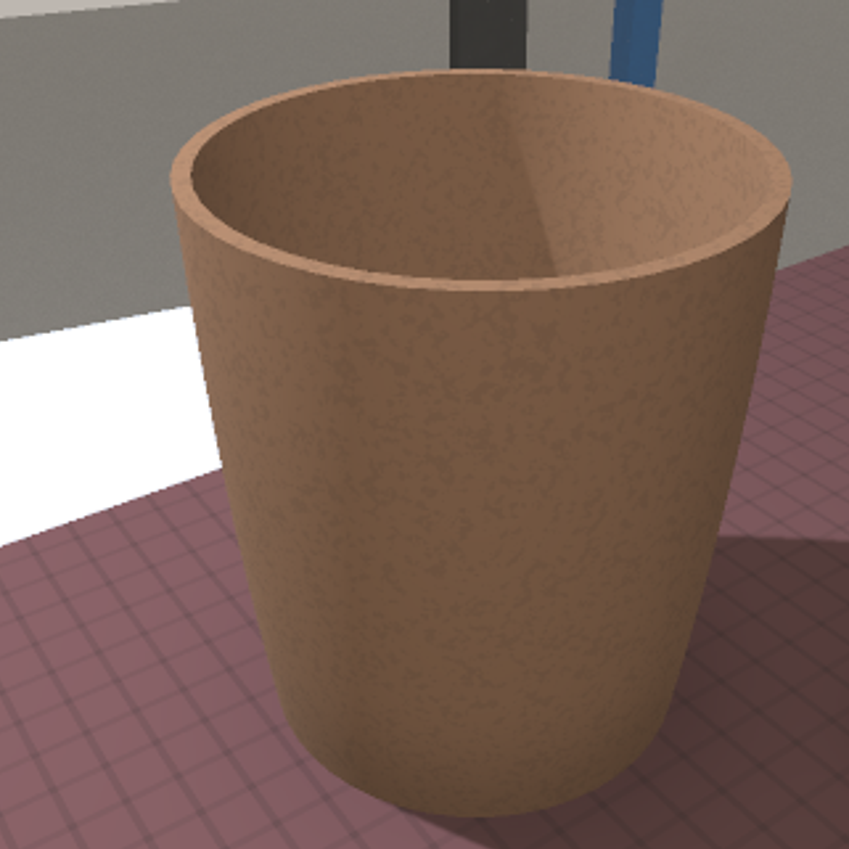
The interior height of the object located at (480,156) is 14 centimetres.
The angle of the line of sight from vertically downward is 58°.
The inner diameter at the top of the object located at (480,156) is 12 centimetres.
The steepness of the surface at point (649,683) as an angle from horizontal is 85°.
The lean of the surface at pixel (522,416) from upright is 1°.
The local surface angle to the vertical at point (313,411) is 1°.
